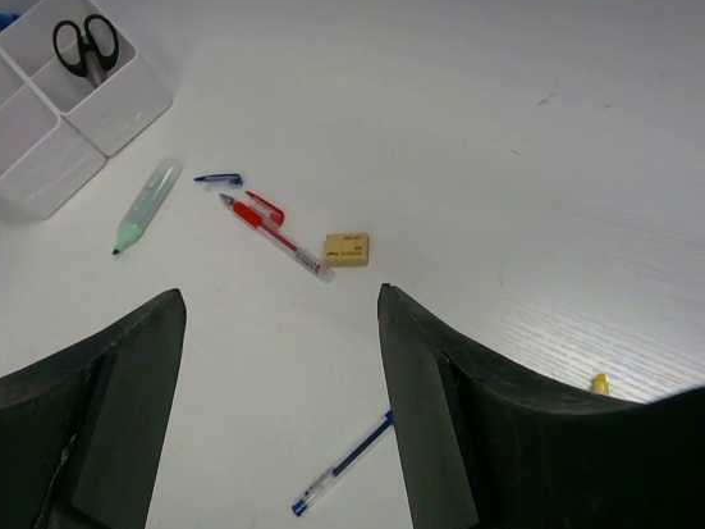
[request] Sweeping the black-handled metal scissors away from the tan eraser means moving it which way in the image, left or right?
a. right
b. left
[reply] b. left
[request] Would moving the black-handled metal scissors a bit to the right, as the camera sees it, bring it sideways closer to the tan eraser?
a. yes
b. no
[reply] a. yes
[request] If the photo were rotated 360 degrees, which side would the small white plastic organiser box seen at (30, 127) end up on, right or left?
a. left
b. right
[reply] a. left
